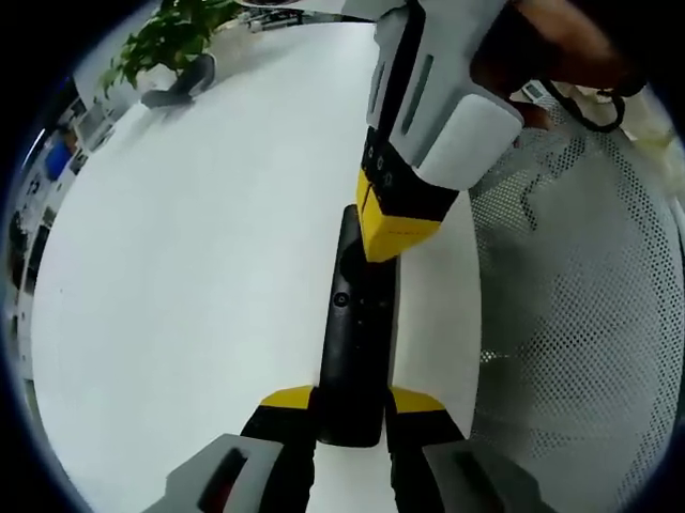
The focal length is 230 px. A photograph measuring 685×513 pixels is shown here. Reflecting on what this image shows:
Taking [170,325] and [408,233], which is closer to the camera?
[408,233]

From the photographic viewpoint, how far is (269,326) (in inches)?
5.39

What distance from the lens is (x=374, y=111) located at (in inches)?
3.07

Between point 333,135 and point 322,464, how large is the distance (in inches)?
10.85

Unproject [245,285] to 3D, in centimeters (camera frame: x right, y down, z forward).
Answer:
(-7.4, 0.9, 14.5)

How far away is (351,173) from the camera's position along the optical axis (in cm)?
17.6

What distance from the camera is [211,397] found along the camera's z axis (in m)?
0.118

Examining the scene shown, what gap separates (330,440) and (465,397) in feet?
0.298

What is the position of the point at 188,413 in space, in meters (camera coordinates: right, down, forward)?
(-0.123, 0.105, 0.112)

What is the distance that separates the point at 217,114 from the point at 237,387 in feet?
1.109

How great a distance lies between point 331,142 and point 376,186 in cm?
14.6

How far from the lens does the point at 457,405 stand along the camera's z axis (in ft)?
0.395

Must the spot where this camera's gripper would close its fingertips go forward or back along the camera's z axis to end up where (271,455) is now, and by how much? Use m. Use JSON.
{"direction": "back", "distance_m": 0.078}

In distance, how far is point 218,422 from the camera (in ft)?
0.369

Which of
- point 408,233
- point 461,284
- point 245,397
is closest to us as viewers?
point 408,233

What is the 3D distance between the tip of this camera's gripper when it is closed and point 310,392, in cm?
3.8

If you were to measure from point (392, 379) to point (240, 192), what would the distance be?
18.7 cm

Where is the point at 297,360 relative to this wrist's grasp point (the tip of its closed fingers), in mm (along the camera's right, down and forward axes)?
(-32, 4, 6)

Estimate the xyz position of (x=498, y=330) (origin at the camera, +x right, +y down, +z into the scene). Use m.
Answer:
(0.113, 0.045, 0.147)

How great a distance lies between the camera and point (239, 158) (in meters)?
0.185

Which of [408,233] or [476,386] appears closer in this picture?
[408,233]

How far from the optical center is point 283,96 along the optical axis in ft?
0.745

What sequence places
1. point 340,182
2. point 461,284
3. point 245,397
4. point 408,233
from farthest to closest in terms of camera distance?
point 340,182, point 461,284, point 245,397, point 408,233

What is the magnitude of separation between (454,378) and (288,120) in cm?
28.9

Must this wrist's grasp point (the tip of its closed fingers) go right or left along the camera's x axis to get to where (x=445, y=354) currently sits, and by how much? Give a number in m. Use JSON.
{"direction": "right", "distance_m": 0.062}

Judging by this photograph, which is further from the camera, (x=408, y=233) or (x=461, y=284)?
(x=461, y=284)

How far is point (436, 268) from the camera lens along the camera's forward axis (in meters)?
0.149
